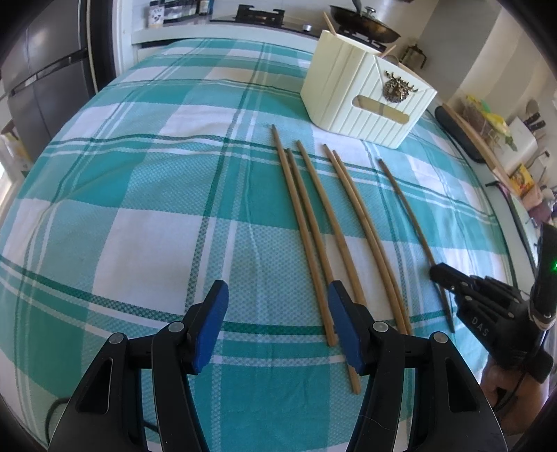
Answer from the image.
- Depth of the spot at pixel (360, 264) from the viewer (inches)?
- About 6.7 inches
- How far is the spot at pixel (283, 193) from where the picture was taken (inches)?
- About 7.4 inches
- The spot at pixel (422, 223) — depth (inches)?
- About 8.6 inches
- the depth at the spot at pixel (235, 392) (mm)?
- About 104 millimetres
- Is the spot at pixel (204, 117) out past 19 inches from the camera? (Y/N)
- N
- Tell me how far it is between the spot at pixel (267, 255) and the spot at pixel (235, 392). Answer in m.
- About 0.099 metres
